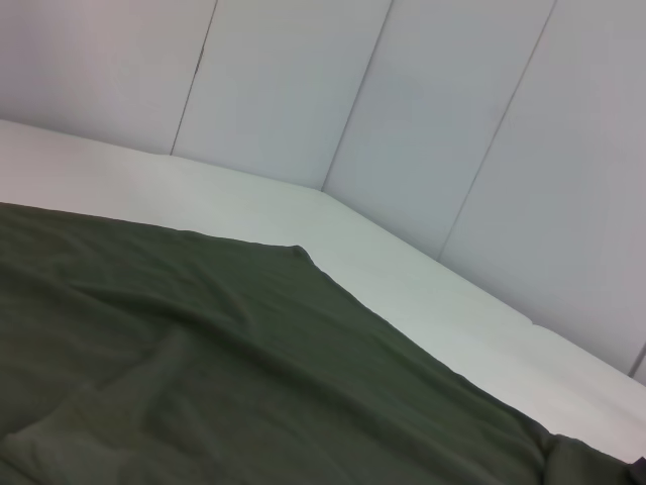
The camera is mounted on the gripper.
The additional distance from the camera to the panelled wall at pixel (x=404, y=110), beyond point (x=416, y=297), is 35 centimeters.
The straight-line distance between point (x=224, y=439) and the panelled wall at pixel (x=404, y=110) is 94 centimeters.
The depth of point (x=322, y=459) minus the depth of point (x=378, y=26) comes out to -84 centimeters.
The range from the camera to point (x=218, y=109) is 110 centimeters.
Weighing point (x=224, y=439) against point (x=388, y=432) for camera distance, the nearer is point (x=224, y=439).
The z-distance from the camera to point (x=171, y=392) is 40 centimeters.
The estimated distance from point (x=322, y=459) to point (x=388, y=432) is 7 centimeters.
